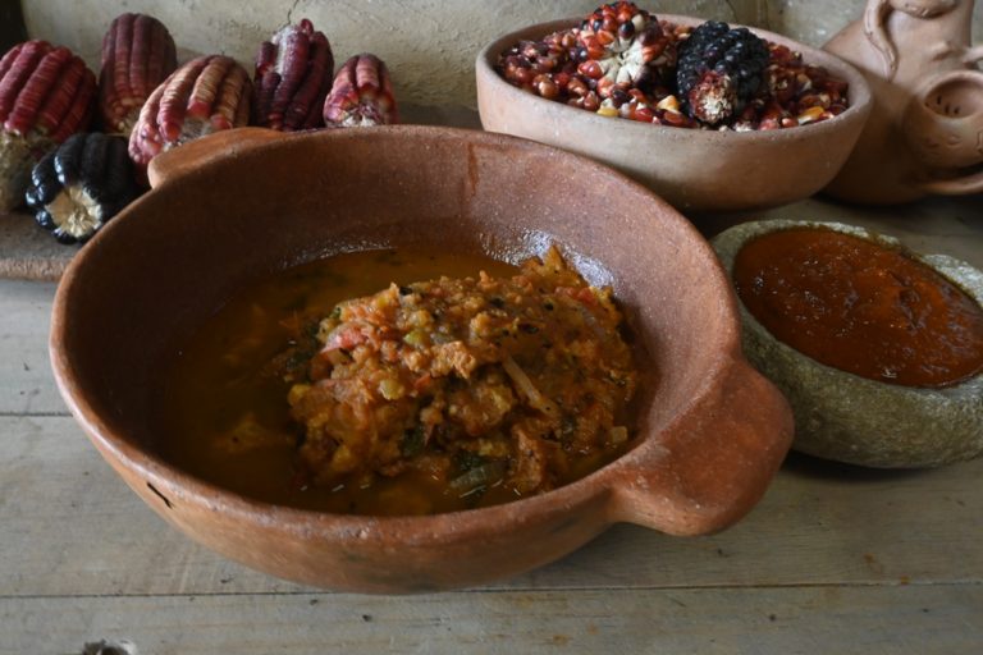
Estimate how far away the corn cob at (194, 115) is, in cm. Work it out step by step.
Edges: (128, 141), (251, 82)
Actual span ~ 8.9 cm
Span in the image = sqrt((251 - 128)**2 + (141 - 82)**2) = 136 px
Focal length ~ 650 px
Depth = focal length * actual span / span in the image = 650 * 8.9 / 136 = 42.5 cm
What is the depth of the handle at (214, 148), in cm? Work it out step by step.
Edges: (148, 184), (279, 131)
Actual span ~ 7.2 cm
Span in the image = sqrt((279 - 148)**2 + (184 - 131)**2) = 141 px
Depth = focal length * actual span / span in the image = 650 * 7.2 / 141 = 33.2 cm
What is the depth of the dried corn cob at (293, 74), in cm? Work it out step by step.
Edges: (300, 20), (300, 130)
Actual span ~ 7.9 cm
Span in the image = 130 - 20 = 110 px
Depth = focal length * actual span / span in the image = 650 * 7.9 / 110 = 46.7 cm
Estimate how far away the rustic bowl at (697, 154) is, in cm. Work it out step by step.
Edges: (475, 100), (864, 125)
Actual span ~ 26.4 cm
Span in the image = sqrt((864 - 475)**2 + (125 - 100)**2) = 390 px
Depth = focal length * actual span / span in the image = 650 * 26.4 / 390 = 44.0 cm
